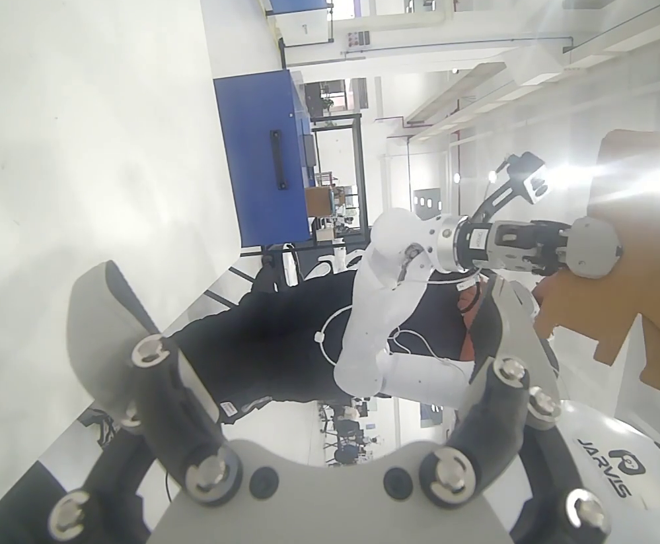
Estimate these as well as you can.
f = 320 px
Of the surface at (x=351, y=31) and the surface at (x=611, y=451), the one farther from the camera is the surface at (x=351, y=31).
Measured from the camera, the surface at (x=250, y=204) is 77 cm away.
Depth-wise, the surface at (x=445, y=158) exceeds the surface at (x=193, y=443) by 737 cm.
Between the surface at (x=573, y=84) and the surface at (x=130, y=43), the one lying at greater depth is the surface at (x=573, y=84).
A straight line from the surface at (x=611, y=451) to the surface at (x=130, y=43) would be 72 cm long.
